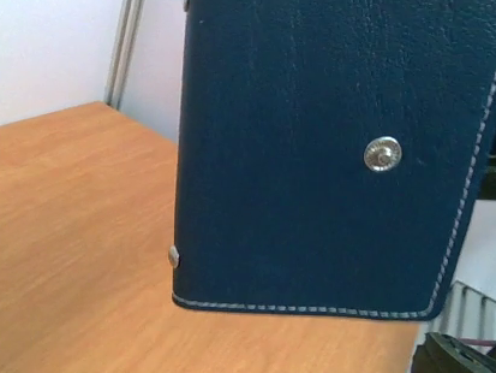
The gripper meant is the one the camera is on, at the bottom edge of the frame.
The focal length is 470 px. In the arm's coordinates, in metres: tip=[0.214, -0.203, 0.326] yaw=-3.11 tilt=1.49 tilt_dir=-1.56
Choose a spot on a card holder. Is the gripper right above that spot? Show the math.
Card holder: at (338, 124)
Going straight down, the gripper lands: below the picture
Offset right in the picture ≈ 0.025 m
Offset up in the picture ≈ 0.043 m
Picture right, in the arm's axes = (cos(yaw), sin(yaw)) = (cos(-3.11), sin(-3.11)) = (-1.000, -0.032)
Picture up, in the arm's axes = (-sin(yaw), cos(yaw)) = (0.032, -1.000)
Move = offset right × picture right + offset up × picture up = 0.025 × (-1.000, -0.032) + 0.043 × (0.032, -1.000) = (-0.024, -0.044) m
New position = tip + move = (0.214, -0.203) + (-0.024, -0.044) = (0.190, -0.247) m
Distance to move = √((-0.024)² + (-0.044)²) = 0.050 m
Lined up (within 0.02 m)? 0.050 ≥ 0.02, so no
